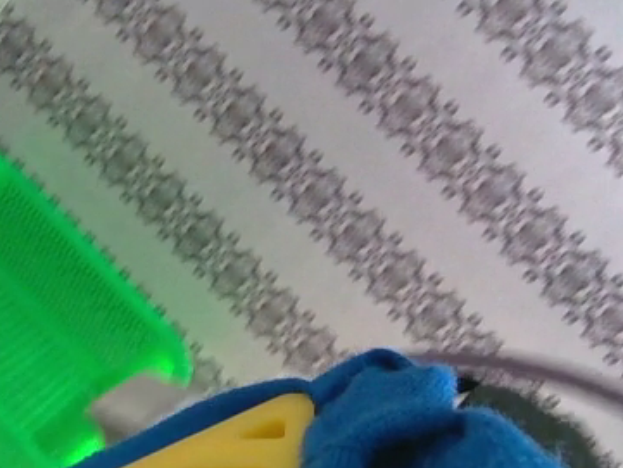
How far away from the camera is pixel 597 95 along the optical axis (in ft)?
2.05

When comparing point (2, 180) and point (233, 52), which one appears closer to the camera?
point (233, 52)

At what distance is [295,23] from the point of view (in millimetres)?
670

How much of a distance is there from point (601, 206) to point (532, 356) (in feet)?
0.57

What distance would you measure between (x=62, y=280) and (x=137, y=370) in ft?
0.45

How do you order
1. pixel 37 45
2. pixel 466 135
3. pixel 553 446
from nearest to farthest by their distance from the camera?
pixel 553 446, pixel 466 135, pixel 37 45

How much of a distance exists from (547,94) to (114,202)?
1.577ft

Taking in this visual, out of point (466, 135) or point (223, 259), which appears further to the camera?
point (223, 259)

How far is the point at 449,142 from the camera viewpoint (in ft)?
2.19

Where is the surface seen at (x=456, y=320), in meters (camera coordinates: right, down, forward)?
(0.152, 0.090, 0.721)

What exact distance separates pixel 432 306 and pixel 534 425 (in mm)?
475

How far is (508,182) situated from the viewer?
666 mm

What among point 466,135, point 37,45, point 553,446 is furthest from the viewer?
point 37,45

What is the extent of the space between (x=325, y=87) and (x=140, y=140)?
218 millimetres

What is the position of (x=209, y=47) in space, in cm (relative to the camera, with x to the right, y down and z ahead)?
(-10.6, -19.5, 69.8)

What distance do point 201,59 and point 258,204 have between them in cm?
16.5

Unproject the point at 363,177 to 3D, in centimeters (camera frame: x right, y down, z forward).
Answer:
(5.3, -5.9, 69.9)

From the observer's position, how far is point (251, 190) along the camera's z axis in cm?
73.3

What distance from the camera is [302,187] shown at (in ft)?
2.35

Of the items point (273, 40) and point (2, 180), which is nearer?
point (273, 40)

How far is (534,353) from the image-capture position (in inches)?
28.00

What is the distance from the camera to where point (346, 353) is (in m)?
0.76

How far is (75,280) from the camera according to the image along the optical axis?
79.5cm
